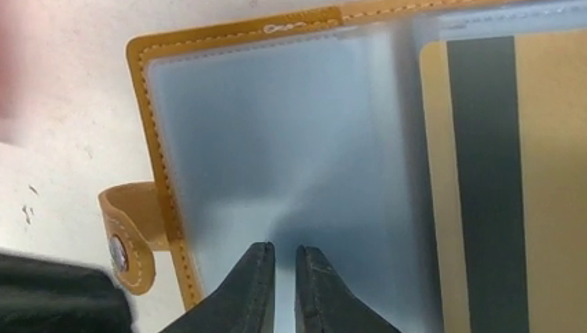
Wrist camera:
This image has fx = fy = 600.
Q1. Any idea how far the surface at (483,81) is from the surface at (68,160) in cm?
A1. 16.5 centimetres

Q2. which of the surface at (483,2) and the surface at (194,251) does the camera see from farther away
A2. the surface at (194,251)

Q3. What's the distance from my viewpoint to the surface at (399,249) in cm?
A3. 13.8 centimetres

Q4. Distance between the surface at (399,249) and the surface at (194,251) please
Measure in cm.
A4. 5.5 centimetres

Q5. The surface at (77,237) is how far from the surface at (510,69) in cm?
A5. 18.5 centimetres

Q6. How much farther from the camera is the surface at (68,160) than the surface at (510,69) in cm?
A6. 11.5 centimetres

